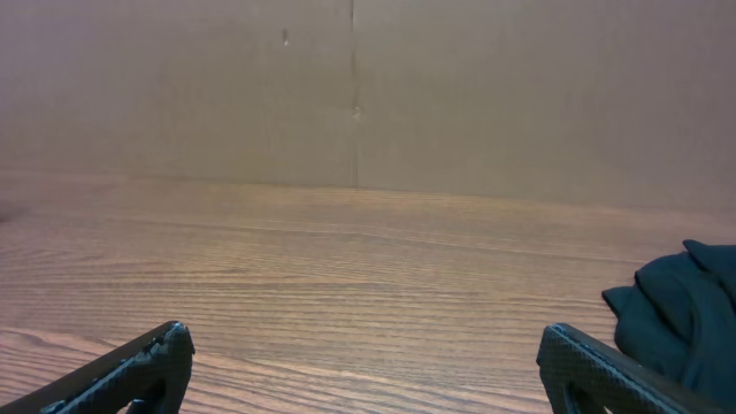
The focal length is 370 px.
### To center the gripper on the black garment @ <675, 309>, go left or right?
Right for the black garment @ <675, 309>.

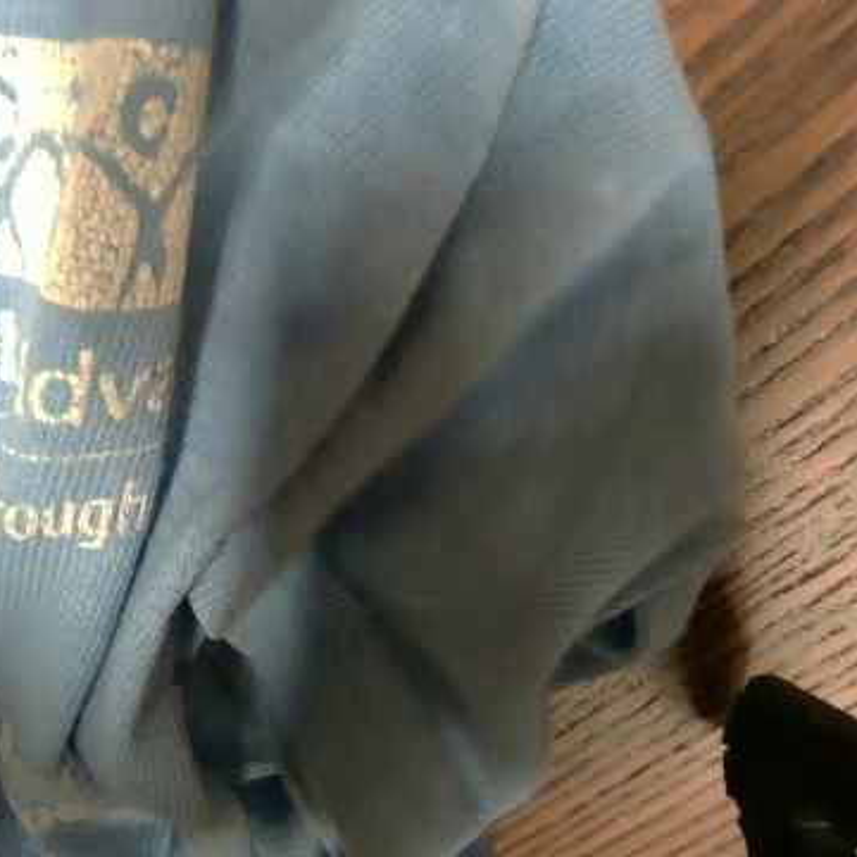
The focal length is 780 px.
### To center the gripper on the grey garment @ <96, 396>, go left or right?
Left for the grey garment @ <96, 396>.

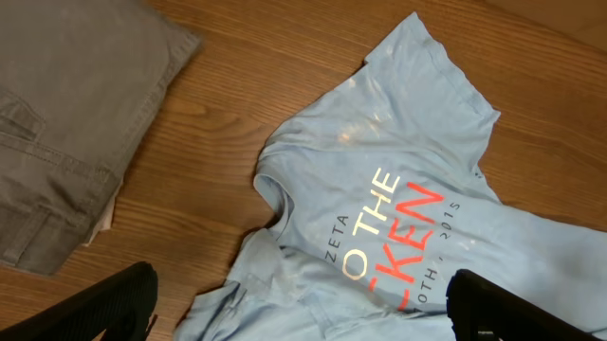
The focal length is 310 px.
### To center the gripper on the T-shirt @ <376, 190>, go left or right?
Right for the T-shirt @ <376, 190>.

